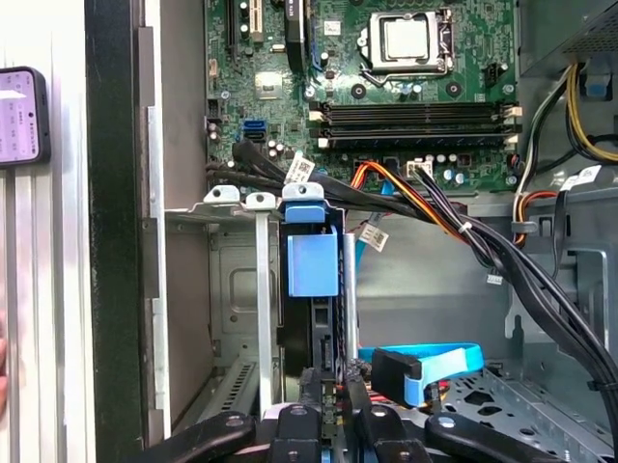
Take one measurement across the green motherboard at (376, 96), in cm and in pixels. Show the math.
Physical size ≈ 24.3 cm
Opposite edges: (208, 96), (516, 96)
Apparent size = 516 − 208 = 308 px
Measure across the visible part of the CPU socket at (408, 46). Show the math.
Physical size ≈ 7.3 cm
Opposite edges: (360, 50), (452, 44)
Apparent size = √((452 − 360)² + (50 − 44)²) = 92 px
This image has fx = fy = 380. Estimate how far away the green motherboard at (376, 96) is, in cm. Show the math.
Depth = focal length × physical size / apparent size = 380 × 24.3 / 308 = 30.0 cm
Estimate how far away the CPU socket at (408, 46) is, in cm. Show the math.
Depth = focal length × physical size / apparent size = 380 × 7.3 / 92 = 30.2 cm
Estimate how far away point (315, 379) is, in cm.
14.7
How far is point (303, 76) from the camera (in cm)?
29.9
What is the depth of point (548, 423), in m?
0.217
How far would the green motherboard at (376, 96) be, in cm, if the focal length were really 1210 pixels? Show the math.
Depth = focal length × physical size / apparent size = 1210 × 24.3 / 308 = 95.5 cm
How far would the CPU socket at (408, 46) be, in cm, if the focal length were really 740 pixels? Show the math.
Depth = focal length × physical size / apparent size = 740 × 7.3 / 92 = 58.7 cm
